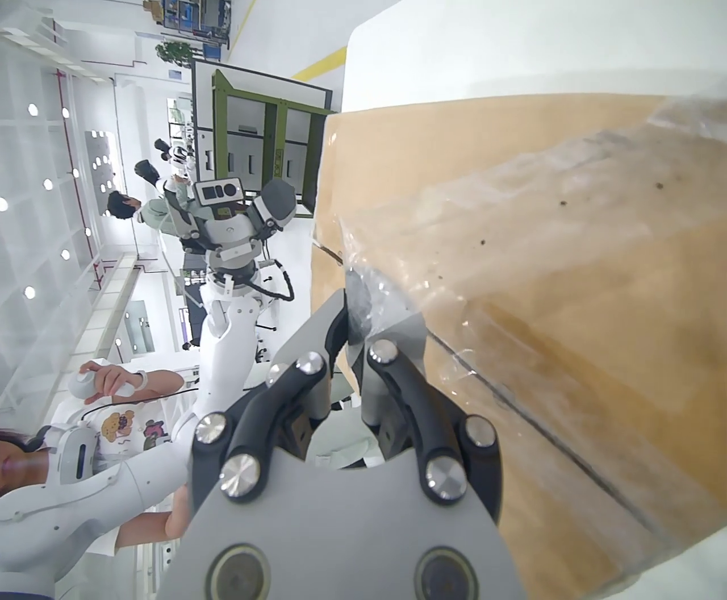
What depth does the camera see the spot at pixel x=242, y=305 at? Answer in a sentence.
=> The spot at pixel x=242, y=305 sits 1.4 feet from the camera.
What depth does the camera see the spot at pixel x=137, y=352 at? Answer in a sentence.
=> The spot at pixel x=137, y=352 sits 17.0 feet from the camera.
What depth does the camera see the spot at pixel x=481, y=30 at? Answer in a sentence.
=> The spot at pixel x=481, y=30 sits 0.9 feet from the camera.
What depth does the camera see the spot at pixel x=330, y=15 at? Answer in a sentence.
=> The spot at pixel x=330, y=15 sits 5.6 feet from the camera.
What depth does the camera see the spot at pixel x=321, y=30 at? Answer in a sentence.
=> The spot at pixel x=321, y=30 sits 6.0 feet from the camera.
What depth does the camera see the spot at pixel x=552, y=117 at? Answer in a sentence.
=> The spot at pixel x=552, y=117 sits 0.3 feet from the camera.
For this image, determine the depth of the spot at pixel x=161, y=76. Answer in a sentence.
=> The depth of the spot at pixel x=161, y=76 is 16.6 feet.
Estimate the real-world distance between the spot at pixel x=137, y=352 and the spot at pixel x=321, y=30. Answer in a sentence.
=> A straight line from the spot at pixel x=137, y=352 to the spot at pixel x=321, y=30 would be 19.9 feet long.
